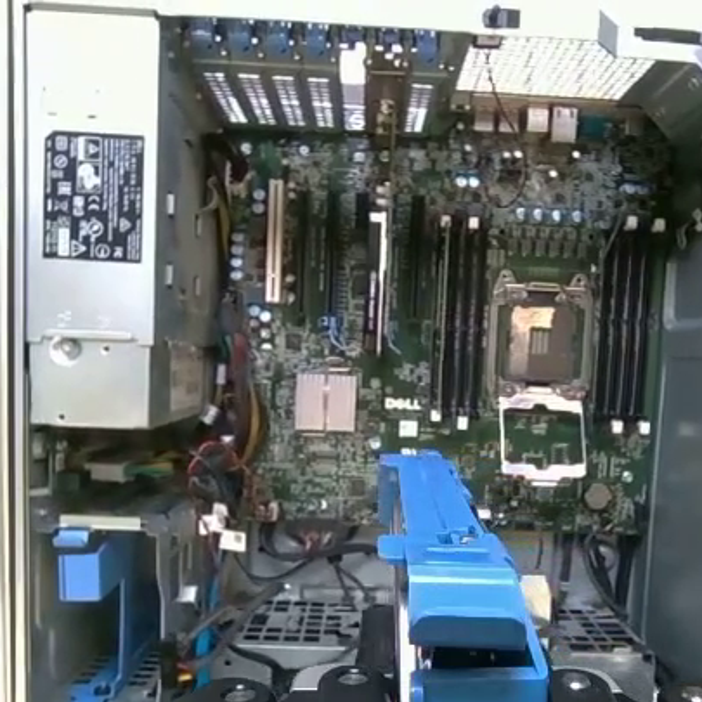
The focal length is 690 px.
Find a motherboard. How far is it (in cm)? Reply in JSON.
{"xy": [449, 293], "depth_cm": 50.5}
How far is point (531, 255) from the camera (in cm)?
50.6
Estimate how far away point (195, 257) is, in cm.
43.7
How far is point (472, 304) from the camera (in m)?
0.506
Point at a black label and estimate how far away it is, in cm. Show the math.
Position in the image: (92, 169)
Edges: (91, 258), (94, 133)
Size in pixels = sqrt((94 - 91)^2 + (258 - 133)^2) = 125 px
Actual size ≈ 6.3 cm
Distance = focal length * actual size / size in pixels = 690 * 6.3 / 125 = 34.8 cm
